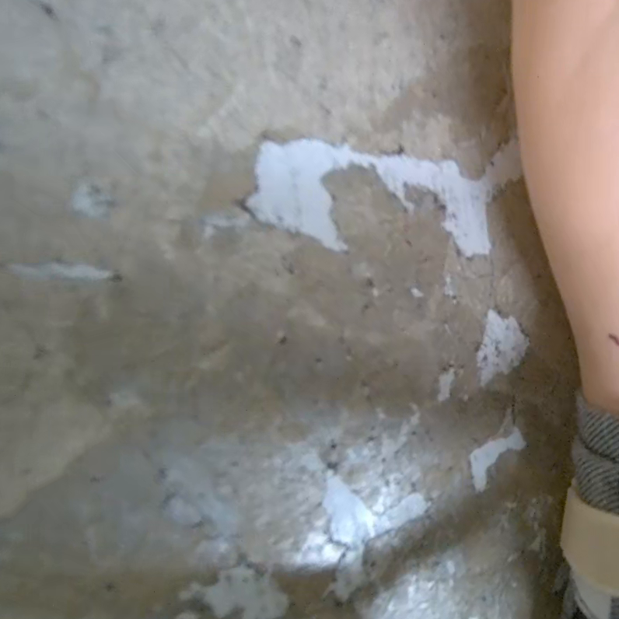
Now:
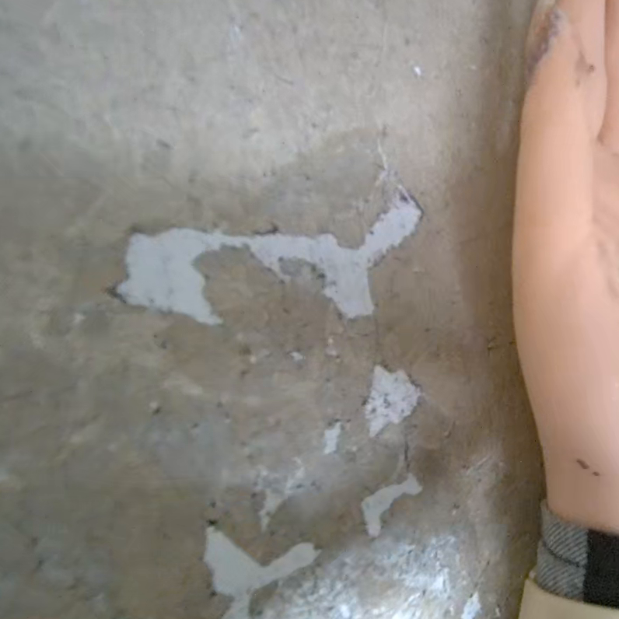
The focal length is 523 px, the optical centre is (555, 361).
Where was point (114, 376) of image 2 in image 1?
[242, 299]
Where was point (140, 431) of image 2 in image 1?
[265, 361]
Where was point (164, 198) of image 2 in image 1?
[295, 104]
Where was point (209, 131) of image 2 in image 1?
[341, 31]
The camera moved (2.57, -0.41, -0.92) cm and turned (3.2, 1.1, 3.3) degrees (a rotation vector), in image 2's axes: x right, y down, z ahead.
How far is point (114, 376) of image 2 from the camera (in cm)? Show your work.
In image 1: (242, 299)
Lens distortion: small
Without the rotation = (242, 299) rotated by (-3.2, -1.1, -3.3) degrees = (227, 346)
Parallax in x = 227 − 114 = 113 px
Pixels from centre = 227 − 555 = -328 px
Depth = (focal length × move right − pixels from centre × move ahead) / parallax = (523 × 2.57 − (-328) × (-0.92)) / 113 = (1344.11 − 301.76) / 113 = 1042.35 / 113 = 9.2 cm
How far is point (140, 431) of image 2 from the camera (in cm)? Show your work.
In image 1: (265, 361)
Lens distortion: small
Without the rotation = (265, 361) rotated by (-3.2, -1.1, -3.3) degrees = (252, 408)
Parallax in x = 252 − 140 = 112 px
Pixels from centre = 252 − 555 = -303 px
Depth = (focal length × move right − pixels from centre × move ahead) / parallax = (523 × 2.57 − (-303) × (-0.92)) / 112 = (1344.11 − 278.76) / 112 = 1065.35 / 112 = 9.5 cm
